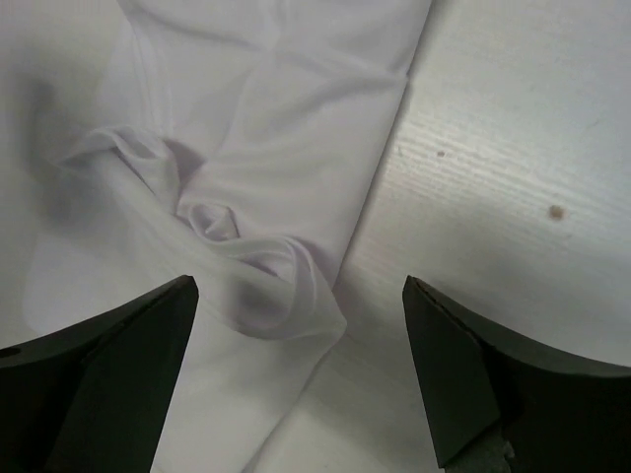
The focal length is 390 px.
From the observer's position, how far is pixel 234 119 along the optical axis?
8.69 inches

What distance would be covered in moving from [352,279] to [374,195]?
0.146 feet

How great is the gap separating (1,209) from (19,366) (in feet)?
1.071

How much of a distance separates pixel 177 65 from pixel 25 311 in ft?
0.771

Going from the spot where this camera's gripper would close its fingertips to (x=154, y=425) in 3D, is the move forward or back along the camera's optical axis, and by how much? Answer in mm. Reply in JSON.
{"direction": "back", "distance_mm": 39}

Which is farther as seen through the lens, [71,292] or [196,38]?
[71,292]

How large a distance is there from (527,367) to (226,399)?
21.0cm

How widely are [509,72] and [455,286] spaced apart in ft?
0.322

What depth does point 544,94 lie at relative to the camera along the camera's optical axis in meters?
0.163

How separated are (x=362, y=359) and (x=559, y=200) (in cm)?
11.9

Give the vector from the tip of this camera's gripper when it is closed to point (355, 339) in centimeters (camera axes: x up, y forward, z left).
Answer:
(-3.5, 5.4, -2.7)

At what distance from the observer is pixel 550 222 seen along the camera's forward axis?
0.166 meters

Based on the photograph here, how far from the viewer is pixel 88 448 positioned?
0.079 meters

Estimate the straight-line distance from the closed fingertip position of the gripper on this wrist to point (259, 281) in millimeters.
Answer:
50

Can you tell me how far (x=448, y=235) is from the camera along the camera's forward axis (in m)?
0.182

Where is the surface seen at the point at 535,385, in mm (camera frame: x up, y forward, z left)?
(-23, 61, -35)

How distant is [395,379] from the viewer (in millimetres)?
197

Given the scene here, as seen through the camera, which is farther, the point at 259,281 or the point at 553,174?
the point at 259,281

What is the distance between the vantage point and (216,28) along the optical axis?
8.70 inches

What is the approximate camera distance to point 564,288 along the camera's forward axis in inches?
6.51

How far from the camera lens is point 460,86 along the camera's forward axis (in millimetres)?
175

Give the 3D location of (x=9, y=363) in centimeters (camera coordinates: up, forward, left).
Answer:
(-2.0, 6.4, 5.2)

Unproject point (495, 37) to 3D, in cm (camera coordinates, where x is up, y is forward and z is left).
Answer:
(9.0, 16.8, -7.9)

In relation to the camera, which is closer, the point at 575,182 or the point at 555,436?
the point at 555,436

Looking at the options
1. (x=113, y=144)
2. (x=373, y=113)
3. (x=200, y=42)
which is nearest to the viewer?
(x=373, y=113)

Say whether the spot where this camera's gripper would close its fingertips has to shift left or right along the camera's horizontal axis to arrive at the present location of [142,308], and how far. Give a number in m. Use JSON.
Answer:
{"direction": "left", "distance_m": 0.041}

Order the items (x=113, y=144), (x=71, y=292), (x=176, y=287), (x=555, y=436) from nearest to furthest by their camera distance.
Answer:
(x=555, y=436) → (x=176, y=287) → (x=113, y=144) → (x=71, y=292)
